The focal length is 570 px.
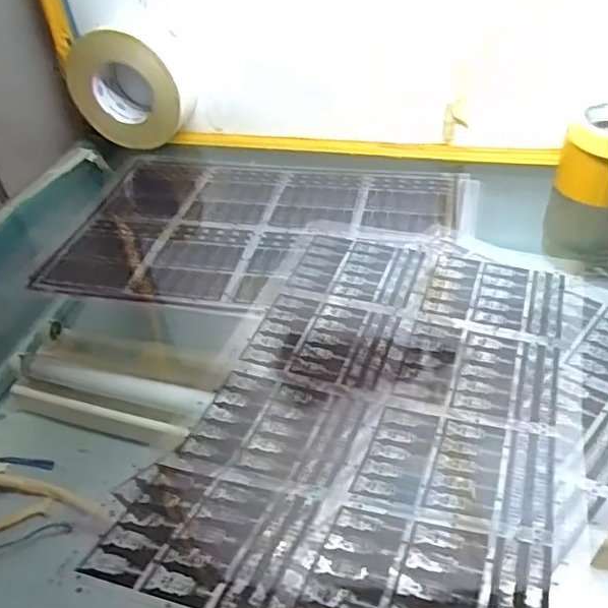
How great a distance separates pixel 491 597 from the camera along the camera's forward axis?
0.832 ft

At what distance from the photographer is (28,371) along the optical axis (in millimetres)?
604

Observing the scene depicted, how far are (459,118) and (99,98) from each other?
0.437 metres

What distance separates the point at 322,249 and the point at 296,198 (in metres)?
0.098

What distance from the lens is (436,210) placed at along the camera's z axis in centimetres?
58.9

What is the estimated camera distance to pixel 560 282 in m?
0.487

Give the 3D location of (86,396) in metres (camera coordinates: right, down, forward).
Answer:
(-0.250, 0.106, 0.659)

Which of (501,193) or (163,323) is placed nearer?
(501,193)

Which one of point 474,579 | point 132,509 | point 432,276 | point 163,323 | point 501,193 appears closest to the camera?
point 474,579

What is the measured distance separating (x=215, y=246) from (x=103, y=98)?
0.979ft

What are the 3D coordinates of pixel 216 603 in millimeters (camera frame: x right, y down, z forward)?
(-41, 141, 270)

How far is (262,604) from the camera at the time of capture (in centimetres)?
26.6

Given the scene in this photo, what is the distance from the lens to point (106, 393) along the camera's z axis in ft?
2.224

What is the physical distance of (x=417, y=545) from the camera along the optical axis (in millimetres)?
286

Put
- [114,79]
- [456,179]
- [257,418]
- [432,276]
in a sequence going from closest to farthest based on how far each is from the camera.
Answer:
[257,418] < [432,276] < [456,179] < [114,79]

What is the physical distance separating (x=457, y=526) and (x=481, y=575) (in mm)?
32

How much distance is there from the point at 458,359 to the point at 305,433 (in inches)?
5.13

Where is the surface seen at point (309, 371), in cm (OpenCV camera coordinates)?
(0.4, 5.1, 42.9)

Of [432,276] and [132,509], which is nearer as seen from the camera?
[132,509]

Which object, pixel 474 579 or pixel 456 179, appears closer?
pixel 474 579

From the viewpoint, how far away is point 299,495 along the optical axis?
0.330 meters

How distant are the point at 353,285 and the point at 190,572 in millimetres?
278

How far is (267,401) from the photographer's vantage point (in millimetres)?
409
